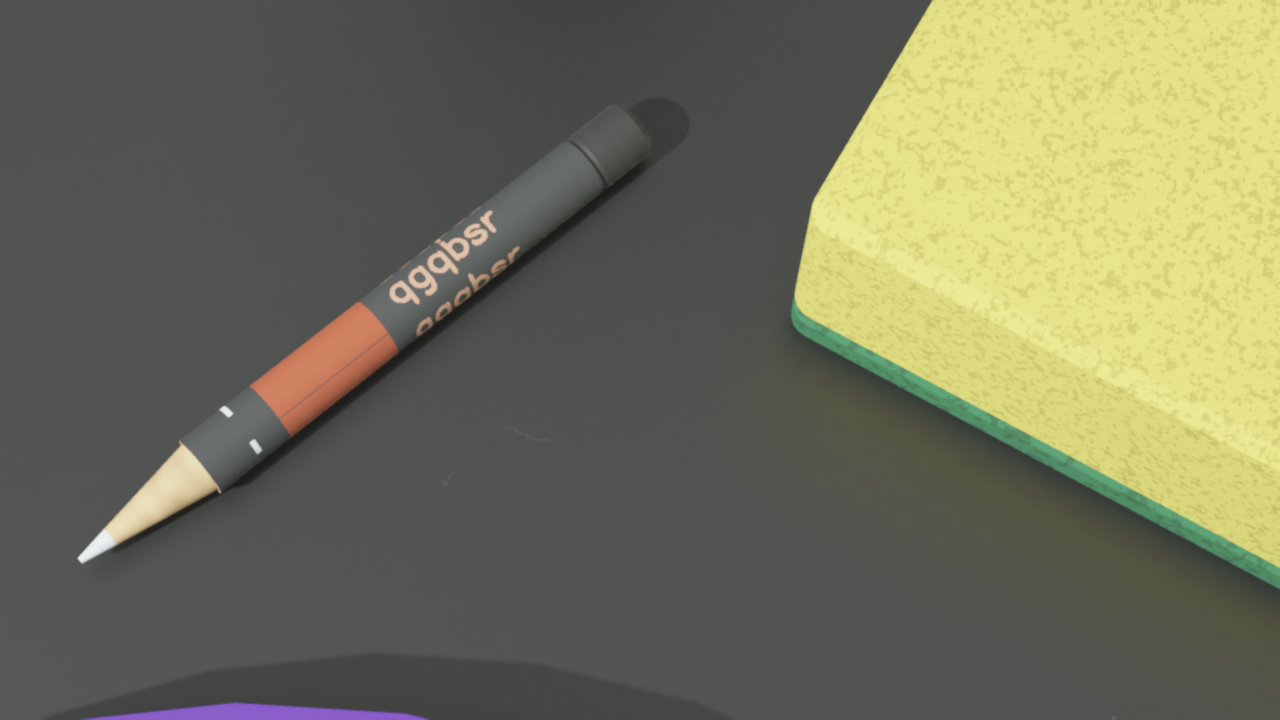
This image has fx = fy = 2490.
The direct distance between the pen at (385, 321) and pixel (1107, 613) works out to 4.0 inches.
The distance between the lens and the pen at (385, 321) is 13.0 inches.
From where the picture was taken, pixel (833, 261) is about 12.2 inches away.
